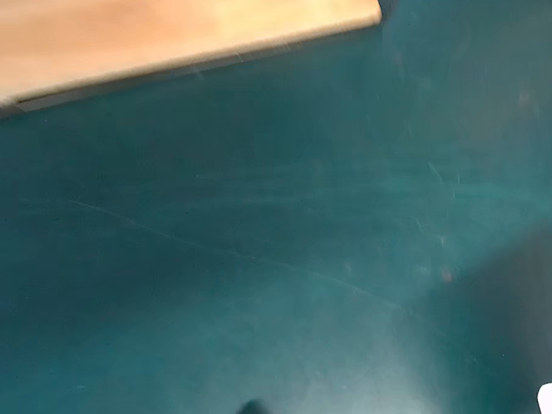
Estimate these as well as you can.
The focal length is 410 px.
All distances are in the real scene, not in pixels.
1. What's the distance between the spot at pixel (95, 64) and the spot at pixel (496, 295)?
About 26.2 cm.
2. what depth is the spot at pixel (303, 37) at
About 25.3 cm.
3. Let me know whether the spot at pixel (95, 64) is farther from the camera than 40 cm. (Y/N)
N.
